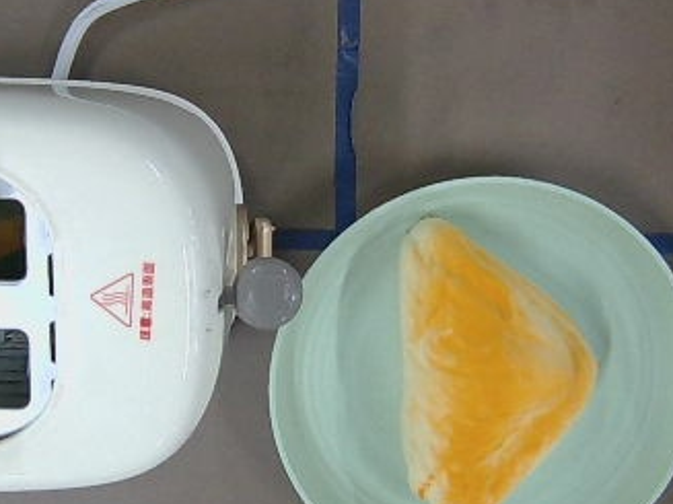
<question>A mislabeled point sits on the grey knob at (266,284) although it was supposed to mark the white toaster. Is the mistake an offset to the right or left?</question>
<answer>Right</answer>
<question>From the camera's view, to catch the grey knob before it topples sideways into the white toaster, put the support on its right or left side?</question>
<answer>Left</answer>
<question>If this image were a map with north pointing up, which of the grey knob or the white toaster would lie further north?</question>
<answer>The grey knob</answer>
